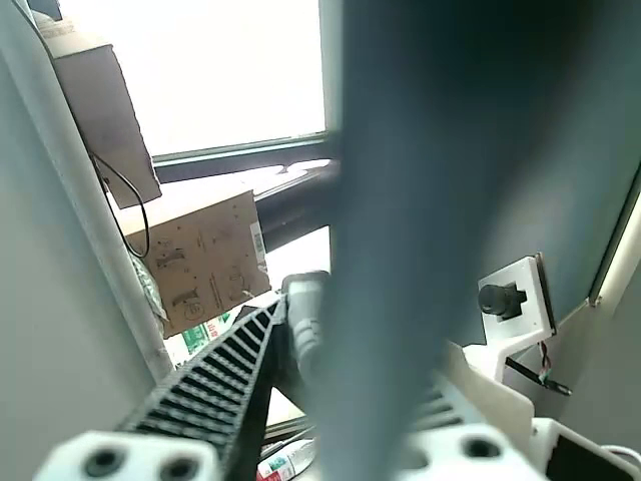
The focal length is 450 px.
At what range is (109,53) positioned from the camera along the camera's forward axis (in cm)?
39.2

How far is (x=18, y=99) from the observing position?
1.221 feet

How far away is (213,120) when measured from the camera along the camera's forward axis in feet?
2.725

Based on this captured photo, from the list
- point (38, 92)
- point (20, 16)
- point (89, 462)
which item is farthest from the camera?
point (38, 92)

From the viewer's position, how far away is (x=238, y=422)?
0.084m

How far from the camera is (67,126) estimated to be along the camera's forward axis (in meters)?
0.386

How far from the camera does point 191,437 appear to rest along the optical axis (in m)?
0.078

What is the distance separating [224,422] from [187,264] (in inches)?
22.84

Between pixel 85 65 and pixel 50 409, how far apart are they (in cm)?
44.7

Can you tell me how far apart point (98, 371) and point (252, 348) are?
0.588 meters

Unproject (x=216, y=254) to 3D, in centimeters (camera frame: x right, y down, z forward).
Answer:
(-15.2, 1.8, 66.1)

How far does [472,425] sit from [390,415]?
0.058 ft

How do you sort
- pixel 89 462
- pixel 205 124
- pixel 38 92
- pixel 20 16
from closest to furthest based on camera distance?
pixel 89 462 → pixel 20 16 → pixel 38 92 → pixel 205 124

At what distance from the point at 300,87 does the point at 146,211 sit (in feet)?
1.429

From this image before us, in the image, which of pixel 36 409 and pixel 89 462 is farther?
pixel 36 409

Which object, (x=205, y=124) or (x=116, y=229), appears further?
(x=205, y=124)

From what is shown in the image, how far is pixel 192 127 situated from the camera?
0.815 meters

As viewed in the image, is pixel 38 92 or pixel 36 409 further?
pixel 36 409

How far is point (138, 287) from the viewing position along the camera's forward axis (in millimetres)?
541

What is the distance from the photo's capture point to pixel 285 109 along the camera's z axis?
89.9 centimetres

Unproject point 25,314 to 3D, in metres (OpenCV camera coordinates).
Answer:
(-0.320, 0.079, 0.492)

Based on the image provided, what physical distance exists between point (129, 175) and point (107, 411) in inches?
14.22

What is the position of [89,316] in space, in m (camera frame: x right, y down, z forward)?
(-0.275, 0.089, 0.541)
